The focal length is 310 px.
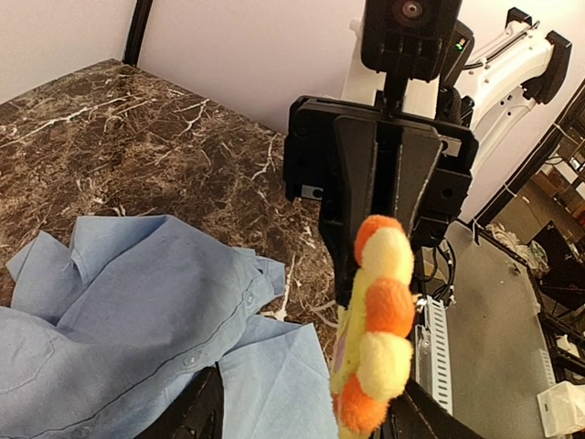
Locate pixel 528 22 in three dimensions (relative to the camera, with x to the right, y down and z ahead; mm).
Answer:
(298, -242, 254)

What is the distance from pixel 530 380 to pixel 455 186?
0.571 meters

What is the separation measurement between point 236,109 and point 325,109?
640mm

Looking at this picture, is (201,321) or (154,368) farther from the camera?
(201,321)

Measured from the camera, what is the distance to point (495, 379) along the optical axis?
39.4cm

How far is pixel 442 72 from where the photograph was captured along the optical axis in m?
0.184

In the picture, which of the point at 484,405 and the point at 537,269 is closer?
the point at 484,405

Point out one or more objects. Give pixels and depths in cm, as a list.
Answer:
- brooch (379, 320): 6.3 cm

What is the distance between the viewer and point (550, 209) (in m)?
4.153

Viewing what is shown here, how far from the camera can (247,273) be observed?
0.261 metres

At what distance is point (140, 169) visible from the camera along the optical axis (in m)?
0.417

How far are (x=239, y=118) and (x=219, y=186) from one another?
23.8 centimetres

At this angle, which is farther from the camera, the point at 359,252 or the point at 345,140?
the point at 345,140

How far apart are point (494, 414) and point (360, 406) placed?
0.483 metres

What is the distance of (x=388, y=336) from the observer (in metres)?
0.060

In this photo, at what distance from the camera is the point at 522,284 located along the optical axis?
66.2cm

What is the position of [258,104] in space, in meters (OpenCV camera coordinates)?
(-0.071, -0.267, 0.709)

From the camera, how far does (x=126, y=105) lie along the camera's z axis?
0.512m
